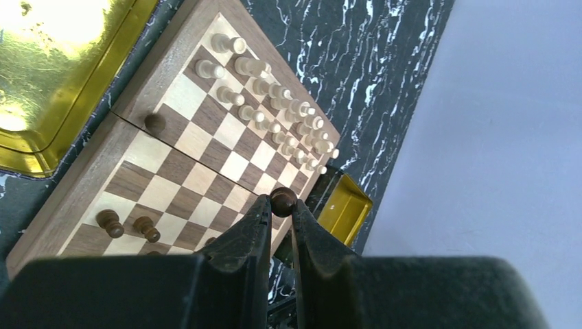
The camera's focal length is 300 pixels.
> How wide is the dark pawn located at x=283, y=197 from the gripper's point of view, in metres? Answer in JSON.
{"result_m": 0.011}
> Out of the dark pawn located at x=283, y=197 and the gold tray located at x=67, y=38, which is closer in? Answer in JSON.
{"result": "dark pawn"}
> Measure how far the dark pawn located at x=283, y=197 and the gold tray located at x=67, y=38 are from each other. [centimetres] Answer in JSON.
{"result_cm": 19.5}
